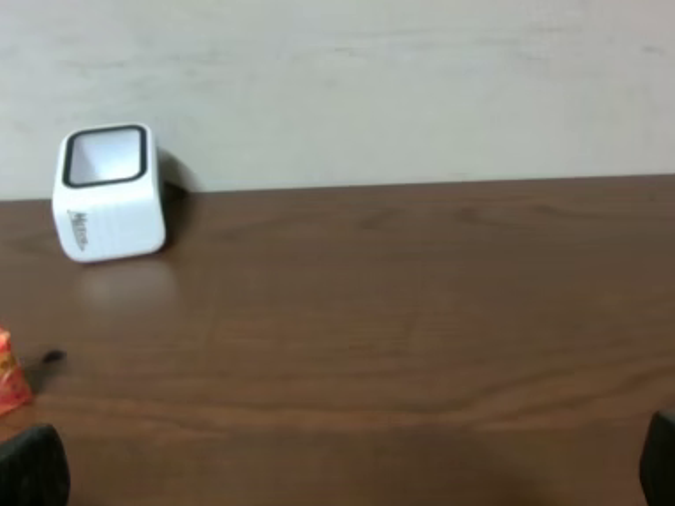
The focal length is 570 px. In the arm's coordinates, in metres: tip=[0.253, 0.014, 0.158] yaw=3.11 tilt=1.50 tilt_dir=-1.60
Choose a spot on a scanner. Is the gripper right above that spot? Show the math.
Scanner: at (111, 191)
Spot straight below the gripper: below the picture
Offset right in the picture ≈ -0.200 m
Offset up in the picture ≈ 0.376 m
Picture right, in the arm's axes = (cos(yaw), sin(yaw)) = (cos(3.11), sin(3.11)) = (-1.000, 0.032)
Picture up, in the arm's axes = (-sin(yaw), cos(yaw)) = (-0.032, -1.000)
Move = offset right × picture right + offset up × picture up = -0.200 × (-1.000, 0.032) + 0.376 × (-0.032, -1.000) = (0.188, -0.382) m
New position = tip + move = (0.253, 0.014) + (0.188, -0.382) = (0.441, -0.368) m
Distance to move = √(0.188² + (-0.382)²) = 0.426 m
Lined up (within 0.02 m)? 0.426 ≥ 0.02, so no
